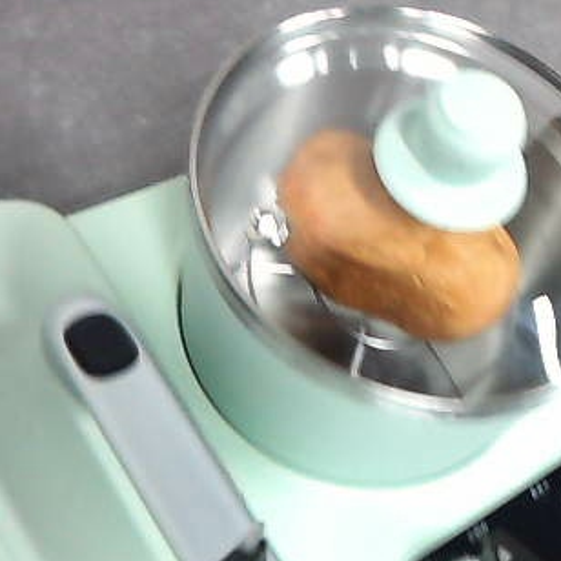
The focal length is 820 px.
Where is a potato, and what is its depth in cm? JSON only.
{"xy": [434, 281], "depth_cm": 27.3}
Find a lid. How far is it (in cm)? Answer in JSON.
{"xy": [483, 139], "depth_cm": 23.9}
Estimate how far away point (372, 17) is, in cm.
30.1
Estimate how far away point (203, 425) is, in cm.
31.1
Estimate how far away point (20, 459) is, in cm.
26.3
